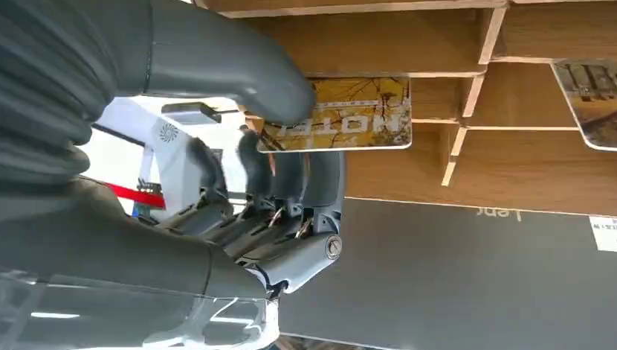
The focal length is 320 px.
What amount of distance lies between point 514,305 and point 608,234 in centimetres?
10.1

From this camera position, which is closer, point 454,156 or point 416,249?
point 454,156

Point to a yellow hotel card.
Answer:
(345, 117)

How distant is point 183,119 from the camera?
473 mm

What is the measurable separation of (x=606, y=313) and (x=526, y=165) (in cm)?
15.2

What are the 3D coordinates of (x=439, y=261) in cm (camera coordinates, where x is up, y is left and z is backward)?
(-7.1, -10.8, -26.2)

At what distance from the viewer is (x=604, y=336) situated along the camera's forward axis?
0.731ft

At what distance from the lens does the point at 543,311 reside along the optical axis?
0.769 ft

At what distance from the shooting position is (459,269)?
25.7 centimetres

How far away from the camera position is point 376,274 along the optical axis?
0.864 feet

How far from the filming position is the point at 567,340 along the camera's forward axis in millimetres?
224

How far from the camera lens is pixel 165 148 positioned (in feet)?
4.798

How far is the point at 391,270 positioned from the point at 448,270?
1.79 inches

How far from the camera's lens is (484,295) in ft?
0.804

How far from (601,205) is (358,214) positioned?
167mm

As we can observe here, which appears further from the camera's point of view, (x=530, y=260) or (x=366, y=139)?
(x=530, y=260)

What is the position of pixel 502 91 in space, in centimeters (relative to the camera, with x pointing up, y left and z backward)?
(3.7, -8.7, -14.3)
